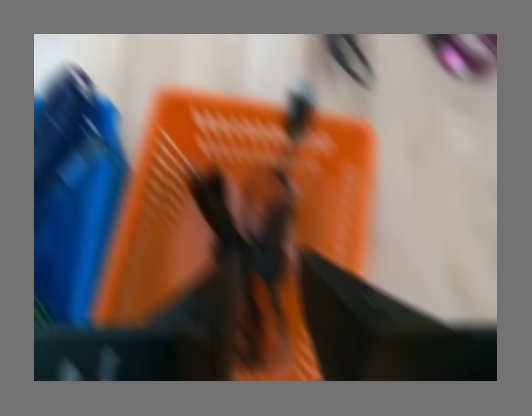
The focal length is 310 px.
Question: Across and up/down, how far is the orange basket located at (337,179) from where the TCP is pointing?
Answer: 44 mm to the right, 11 mm up

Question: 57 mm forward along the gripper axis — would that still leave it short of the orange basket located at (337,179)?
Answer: yes

